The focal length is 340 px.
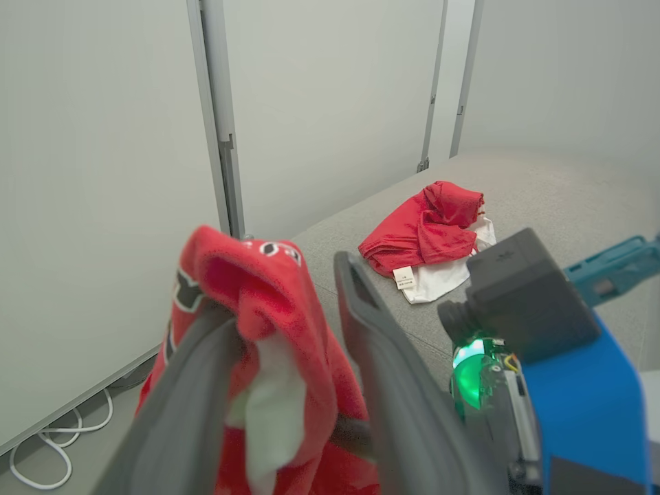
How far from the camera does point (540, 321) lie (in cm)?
10.4

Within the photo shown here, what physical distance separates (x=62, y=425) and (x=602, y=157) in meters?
1.59

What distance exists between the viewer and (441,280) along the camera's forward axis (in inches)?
18.56

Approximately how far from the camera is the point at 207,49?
2.054 ft

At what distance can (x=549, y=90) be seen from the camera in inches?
45.72

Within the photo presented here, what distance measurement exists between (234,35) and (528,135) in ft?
3.66

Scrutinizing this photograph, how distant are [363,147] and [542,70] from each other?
2.166ft

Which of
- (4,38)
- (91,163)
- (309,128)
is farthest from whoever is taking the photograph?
(309,128)

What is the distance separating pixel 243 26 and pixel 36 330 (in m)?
0.69

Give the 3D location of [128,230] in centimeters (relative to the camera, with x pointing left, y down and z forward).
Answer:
(37.9, -3.2, 60.4)

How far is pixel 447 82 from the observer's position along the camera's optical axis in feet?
4.53

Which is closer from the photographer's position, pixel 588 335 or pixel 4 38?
pixel 588 335

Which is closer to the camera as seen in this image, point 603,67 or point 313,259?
point 313,259

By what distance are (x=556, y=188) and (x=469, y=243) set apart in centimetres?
48.2

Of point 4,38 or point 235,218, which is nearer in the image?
point 4,38

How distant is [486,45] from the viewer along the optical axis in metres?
1.23

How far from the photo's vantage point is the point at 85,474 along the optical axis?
22.54 inches

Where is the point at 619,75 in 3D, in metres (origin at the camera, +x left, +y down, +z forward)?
(-0.885, -0.524, 1.024)

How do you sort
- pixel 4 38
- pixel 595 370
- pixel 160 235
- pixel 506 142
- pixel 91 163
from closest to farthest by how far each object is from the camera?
pixel 595 370 < pixel 4 38 < pixel 91 163 < pixel 160 235 < pixel 506 142

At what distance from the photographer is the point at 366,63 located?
1014mm

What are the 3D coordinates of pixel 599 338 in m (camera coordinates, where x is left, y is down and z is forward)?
(-0.079, 0.027, 0.102)

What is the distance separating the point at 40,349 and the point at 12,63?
0.46 metres

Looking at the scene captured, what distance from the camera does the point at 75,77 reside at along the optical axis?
46.0 cm
